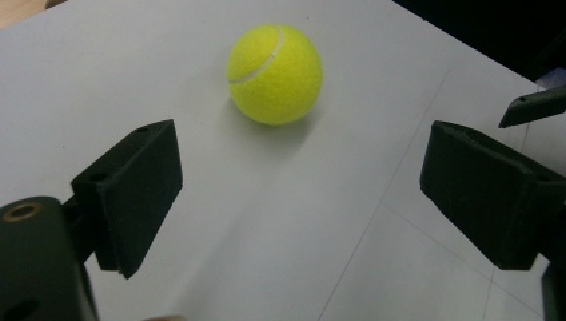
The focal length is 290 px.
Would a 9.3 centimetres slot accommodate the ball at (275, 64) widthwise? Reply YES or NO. YES.
